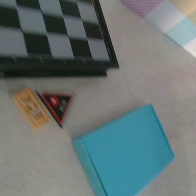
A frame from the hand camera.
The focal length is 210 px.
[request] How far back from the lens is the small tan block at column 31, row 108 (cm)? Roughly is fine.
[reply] 31 centimeters.
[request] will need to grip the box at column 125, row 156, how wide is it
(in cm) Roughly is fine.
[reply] 13 centimeters.
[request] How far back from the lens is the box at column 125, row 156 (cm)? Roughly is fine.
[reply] 37 centimeters.
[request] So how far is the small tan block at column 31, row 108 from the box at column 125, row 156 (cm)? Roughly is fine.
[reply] 18 centimeters.
